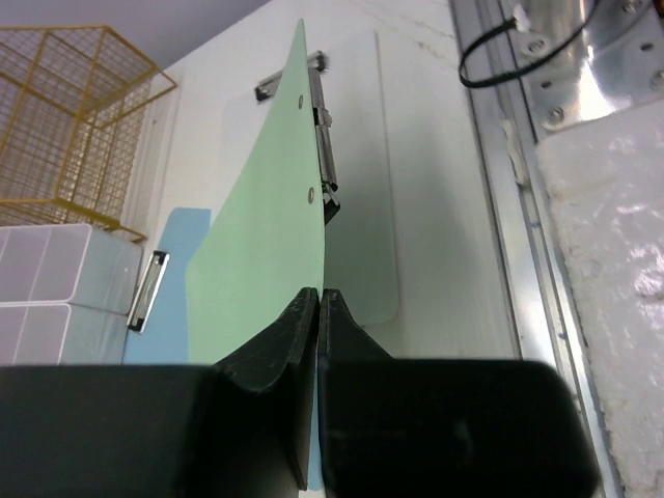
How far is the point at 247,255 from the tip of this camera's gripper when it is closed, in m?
0.163

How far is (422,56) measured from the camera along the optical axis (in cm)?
37.6

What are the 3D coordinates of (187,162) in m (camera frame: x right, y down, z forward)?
(-0.193, -0.120, 0.529)

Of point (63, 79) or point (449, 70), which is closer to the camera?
point (449, 70)

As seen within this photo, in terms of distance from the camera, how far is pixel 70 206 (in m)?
0.439

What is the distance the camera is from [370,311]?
32.0 centimetres

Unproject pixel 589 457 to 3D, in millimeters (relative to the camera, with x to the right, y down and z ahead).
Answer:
(19, 15, 30)

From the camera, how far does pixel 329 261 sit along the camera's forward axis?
357 mm

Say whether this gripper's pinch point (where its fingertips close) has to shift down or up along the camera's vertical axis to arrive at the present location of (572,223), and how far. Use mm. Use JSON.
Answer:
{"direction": "up", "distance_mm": 36}

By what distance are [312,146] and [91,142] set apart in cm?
66.4

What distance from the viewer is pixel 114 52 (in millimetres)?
598

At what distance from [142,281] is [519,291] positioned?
0.415 m

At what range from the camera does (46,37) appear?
21.06 inches

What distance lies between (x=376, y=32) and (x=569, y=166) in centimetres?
25.6

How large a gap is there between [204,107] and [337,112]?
0.235 metres

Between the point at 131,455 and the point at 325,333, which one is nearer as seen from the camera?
the point at 131,455

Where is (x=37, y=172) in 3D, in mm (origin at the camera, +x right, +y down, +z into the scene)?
(-501, -137, 675)

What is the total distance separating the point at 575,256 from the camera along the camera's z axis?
0.823 ft

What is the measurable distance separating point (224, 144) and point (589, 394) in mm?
444

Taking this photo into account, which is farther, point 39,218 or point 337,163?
point 39,218

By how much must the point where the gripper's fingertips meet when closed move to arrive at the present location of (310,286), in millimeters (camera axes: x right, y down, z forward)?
(-4, -3, 16)

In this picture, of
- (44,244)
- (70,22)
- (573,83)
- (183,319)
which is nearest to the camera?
(573,83)

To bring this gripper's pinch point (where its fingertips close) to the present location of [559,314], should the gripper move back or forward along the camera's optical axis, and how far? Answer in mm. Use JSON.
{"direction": "forward", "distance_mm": 101}

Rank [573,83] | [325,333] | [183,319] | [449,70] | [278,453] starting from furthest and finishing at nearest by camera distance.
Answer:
[183,319]
[449,70]
[573,83]
[325,333]
[278,453]

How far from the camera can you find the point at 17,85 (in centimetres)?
62.4

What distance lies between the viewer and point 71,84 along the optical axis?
2.178ft

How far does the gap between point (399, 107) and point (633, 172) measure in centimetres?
19.5
